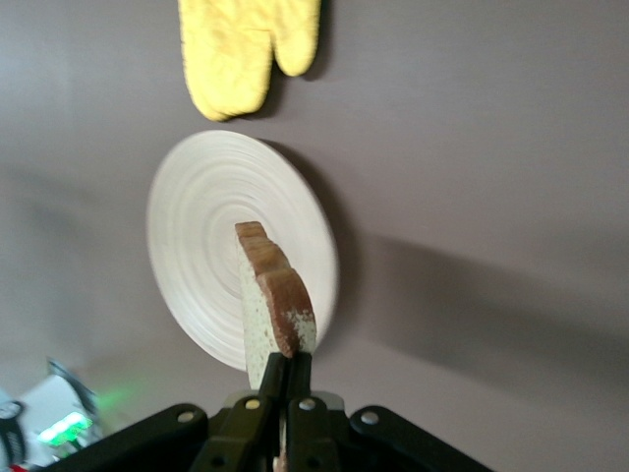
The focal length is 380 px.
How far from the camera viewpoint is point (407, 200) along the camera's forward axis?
14.60 inches

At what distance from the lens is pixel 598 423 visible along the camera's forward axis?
1.068 ft

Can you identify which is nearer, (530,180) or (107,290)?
(530,180)

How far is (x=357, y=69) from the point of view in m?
0.37

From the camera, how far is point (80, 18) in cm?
57.2

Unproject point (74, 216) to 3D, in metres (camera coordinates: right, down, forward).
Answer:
(-0.452, -0.039, 0.701)

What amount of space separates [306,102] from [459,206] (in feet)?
0.63

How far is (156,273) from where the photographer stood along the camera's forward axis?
0.54 metres

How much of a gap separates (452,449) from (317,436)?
3.5 centimetres

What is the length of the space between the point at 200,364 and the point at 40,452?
518 millimetres

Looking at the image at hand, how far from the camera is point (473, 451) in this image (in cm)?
39.0

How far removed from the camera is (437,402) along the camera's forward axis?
399 mm

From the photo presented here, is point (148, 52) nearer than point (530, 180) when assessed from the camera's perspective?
No

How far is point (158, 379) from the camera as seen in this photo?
2.193ft

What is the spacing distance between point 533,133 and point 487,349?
0.655 ft

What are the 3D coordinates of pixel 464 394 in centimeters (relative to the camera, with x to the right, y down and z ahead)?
(14.9, 15.9, 38.3)

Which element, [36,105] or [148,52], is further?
[36,105]

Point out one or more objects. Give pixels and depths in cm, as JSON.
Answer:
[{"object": "slice", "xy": [269, 294], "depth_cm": 15.6}, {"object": "yellow oven mitt", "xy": [246, 49], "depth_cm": 39.2}, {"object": "plate", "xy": [206, 236], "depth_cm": 50.3}]
